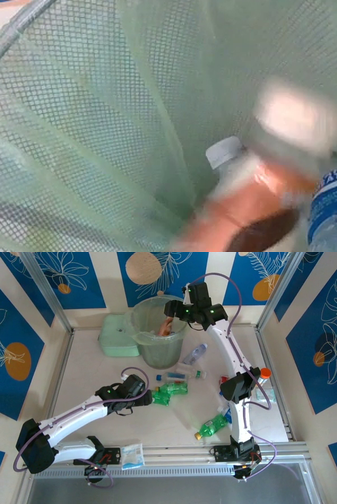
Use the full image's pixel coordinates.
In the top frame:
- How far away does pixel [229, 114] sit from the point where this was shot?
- 33 cm
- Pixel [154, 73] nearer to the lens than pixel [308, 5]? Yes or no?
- no
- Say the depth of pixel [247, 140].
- 34 cm
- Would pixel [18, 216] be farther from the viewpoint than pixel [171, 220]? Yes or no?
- no
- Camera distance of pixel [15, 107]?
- 26 cm
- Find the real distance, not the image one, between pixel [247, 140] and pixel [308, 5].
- 15 cm
